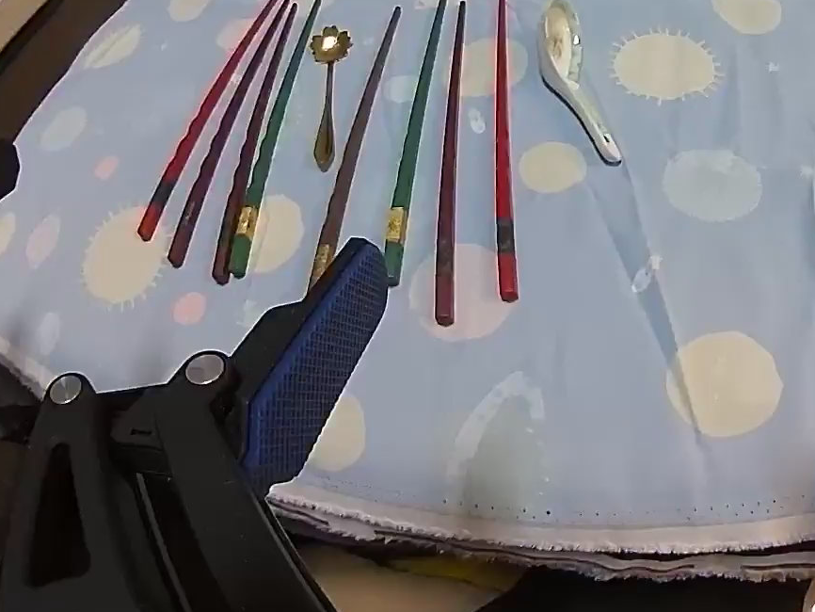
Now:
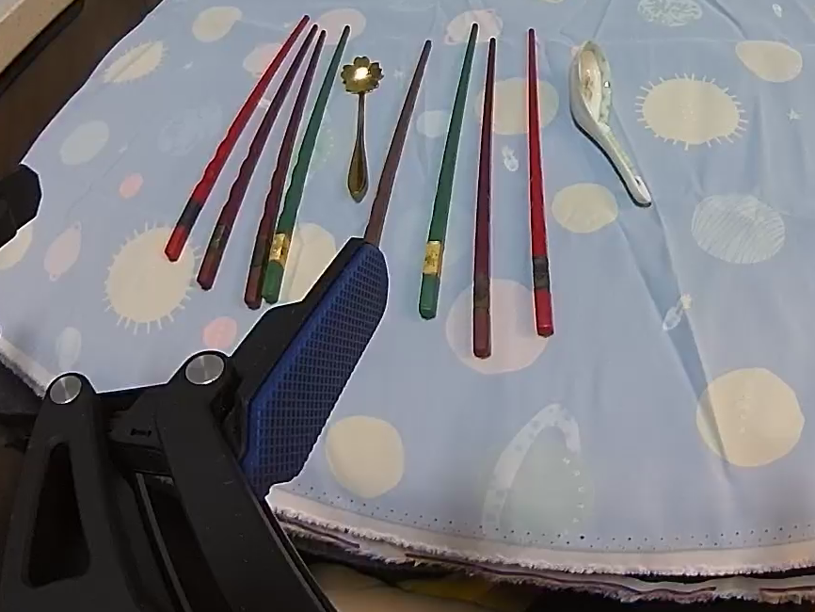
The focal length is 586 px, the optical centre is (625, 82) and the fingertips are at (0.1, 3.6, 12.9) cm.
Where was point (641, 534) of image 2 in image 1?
[609, 508]
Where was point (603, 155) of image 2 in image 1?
[572, 113]
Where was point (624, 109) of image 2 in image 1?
[595, 66]
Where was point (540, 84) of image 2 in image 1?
[509, 44]
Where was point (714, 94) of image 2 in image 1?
[689, 48]
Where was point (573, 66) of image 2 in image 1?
[541, 24]
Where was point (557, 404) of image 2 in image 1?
[521, 371]
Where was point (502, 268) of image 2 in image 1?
[466, 233]
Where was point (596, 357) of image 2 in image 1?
[561, 321]
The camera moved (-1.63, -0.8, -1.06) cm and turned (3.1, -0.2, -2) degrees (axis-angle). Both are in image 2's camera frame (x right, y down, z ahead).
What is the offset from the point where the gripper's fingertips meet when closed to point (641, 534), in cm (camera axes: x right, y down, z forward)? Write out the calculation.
In image 1: (609, 508)
Lens distortion: too large to triangulate
Depth by eye ≈ 16.8 cm
Right of the camera ≈ 0.6 cm
Down from the camera ≈ 16.7 cm
Offset = (right, down, depth) − fingertips = (0.6, 16.7, 16.8) − (0.1, 3.6, 12.9) = (0.5, 13.1, 3.9) cm
Would the fingertips close on that exact spot? no
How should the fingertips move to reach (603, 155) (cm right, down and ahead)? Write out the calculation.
In image 1: (572, 113)
Lens distortion: small
Without the rotation = (572, 113) rotated by (-3.1, 0.2, 2) degrees = (572, 143)
Parallax in x = 572 − 603 = -31 px
Pixels from centre = 572 − 625 = -53 px
Depth = (focal length × move right − pixels from centre × move ahead) / parallax = (586 × (-1.63) − (-53) × (-1.06)) / (-31) = (-955.18 − 56.18) / (-31) = -1011.36 / (-31) = 32.6 cm
Right of the camera = (x − centre x) × depth / focal length = (603 − 625) × 32.6 / 586 = -1.2 cm
Down from the camera = (y − centre y) × depth / focal length = (155 − 82) × 32.6 / 586 = 4.1 cm
Offset = (right, down, depth) − fingertips = (-1.2, 4.1, 32.6) − (0.1, 3.6, 12.9) = (-1.3, 0.5, 19.7) cm
Would the fingertips close on that exact spot? no
